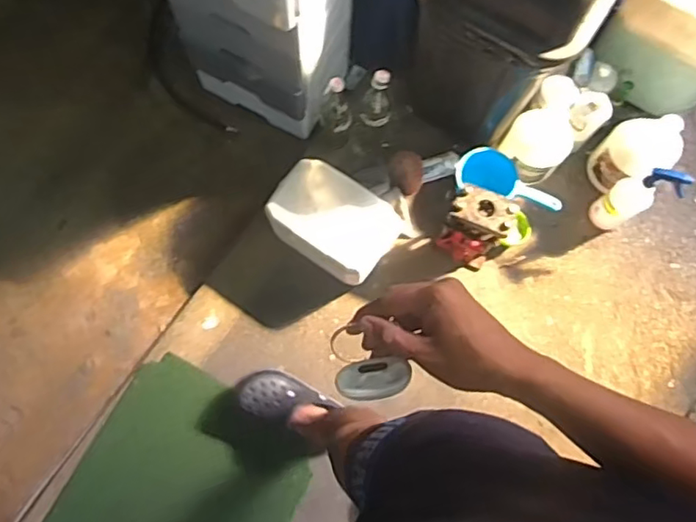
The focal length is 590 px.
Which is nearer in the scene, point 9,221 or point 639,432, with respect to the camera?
point 639,432

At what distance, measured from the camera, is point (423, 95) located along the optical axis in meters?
1.497

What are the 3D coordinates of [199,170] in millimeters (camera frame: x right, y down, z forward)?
(-414, -254, 1607)

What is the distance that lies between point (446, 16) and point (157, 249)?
3.039ft

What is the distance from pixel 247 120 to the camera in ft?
5.319

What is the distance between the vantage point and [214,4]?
3.937 ft

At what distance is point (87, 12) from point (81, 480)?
1.347 m

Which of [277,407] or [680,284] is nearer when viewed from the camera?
[277,407]

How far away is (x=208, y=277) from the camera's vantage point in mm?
1502

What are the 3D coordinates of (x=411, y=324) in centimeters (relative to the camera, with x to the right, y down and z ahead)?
(5.2, 5.0, 48.7)

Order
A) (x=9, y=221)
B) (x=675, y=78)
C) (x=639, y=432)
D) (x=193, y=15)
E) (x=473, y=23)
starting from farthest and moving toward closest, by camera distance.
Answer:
(x=9, y=221), (x=675, y=78), (x=193, y=15), (x=473, y=23), (x=639, y=432)

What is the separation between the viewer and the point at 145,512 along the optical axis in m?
1.345

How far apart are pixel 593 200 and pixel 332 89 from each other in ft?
2.452

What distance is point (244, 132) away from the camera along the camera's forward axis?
161.5 cm

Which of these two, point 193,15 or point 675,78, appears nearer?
point 193,15

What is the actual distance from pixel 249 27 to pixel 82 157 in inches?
28.39

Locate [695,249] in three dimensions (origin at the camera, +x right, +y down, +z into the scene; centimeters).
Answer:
(89.7, -3.3, 153.4)

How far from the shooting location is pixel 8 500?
1410 mm

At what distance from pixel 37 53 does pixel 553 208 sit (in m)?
1.619

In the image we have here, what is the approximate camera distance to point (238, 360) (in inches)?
56.69

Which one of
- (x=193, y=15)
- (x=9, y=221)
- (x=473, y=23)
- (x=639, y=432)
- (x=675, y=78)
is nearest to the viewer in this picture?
(x=639, y=432)

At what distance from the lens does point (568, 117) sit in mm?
1435

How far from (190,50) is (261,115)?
0.256 metres
